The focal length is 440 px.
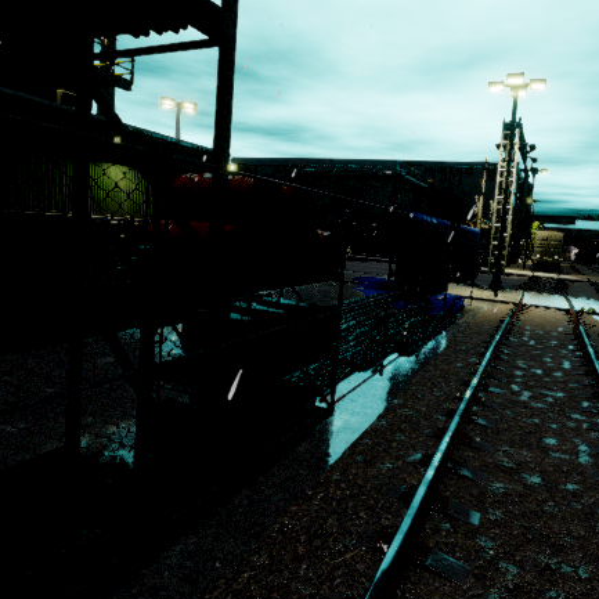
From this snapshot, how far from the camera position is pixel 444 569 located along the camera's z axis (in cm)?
346

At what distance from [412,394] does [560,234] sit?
41.4 metres

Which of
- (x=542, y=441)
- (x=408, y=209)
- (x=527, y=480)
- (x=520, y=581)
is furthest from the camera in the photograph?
(x=408, y=209)

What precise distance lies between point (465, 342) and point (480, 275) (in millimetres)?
26700

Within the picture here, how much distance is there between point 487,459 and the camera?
16.9ft

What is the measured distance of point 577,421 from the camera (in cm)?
630

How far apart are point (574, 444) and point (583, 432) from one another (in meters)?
0.52

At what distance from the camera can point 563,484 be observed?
184 inches

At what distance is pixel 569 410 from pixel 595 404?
67 centimetres

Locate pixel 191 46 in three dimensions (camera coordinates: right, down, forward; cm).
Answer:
(-92, -221, 383)

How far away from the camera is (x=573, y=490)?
15.0ft

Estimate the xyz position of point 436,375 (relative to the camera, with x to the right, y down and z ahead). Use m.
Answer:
(2.65, 1.44, 8.34)

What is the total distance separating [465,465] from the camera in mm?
4921

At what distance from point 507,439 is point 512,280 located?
103ft

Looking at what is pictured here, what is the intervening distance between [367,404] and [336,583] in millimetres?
3829

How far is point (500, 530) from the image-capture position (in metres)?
3.95

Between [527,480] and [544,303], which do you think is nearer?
[527,480]

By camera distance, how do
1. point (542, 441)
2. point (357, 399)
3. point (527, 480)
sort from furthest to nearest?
1. point (357, 399)
2. point (542, 441)
3. point (527, 480)

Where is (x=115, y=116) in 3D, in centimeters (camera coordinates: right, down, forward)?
(-176, -179, 442)

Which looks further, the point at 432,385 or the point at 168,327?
the point at 168,327

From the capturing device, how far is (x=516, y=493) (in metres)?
4.51

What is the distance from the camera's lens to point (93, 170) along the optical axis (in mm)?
12044

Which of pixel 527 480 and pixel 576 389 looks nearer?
pixel 527 480
